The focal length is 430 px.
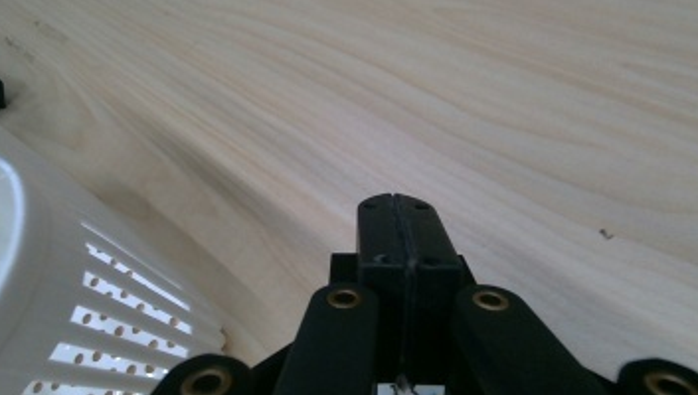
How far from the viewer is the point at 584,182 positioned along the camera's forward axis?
0.170 m

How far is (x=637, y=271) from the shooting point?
15.0 cm

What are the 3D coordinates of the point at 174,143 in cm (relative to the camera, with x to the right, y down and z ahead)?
(-9.4, -2.9, 23.2)

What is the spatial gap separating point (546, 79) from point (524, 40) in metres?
0.028

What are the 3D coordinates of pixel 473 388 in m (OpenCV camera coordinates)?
(0.019, 0.029, 0.065)

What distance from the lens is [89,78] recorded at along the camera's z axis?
0.912 feet

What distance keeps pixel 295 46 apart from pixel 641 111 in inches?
6.95

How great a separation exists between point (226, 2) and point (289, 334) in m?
0.226

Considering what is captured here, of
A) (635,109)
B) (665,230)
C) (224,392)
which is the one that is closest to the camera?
(224,392)

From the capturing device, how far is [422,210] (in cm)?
9.9

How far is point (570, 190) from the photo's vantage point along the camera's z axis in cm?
17.0

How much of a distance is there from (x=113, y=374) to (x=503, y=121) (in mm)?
173

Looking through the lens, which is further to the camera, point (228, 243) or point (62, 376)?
point (228, 243)

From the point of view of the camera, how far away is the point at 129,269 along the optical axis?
0.392 feet

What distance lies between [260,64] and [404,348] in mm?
208

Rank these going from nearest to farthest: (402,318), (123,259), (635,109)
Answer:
(402,318), (123,259), (635,109)

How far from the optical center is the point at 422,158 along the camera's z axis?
0.192m

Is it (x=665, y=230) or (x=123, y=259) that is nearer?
(x=123, y=259)

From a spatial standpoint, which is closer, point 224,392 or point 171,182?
point 224,392

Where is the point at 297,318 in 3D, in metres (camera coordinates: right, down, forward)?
(-0.020, 0.048, 0.168)

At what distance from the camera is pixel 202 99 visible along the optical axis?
24.3 cm

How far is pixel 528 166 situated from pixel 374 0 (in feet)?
0.461

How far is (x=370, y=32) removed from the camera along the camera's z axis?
0.240m
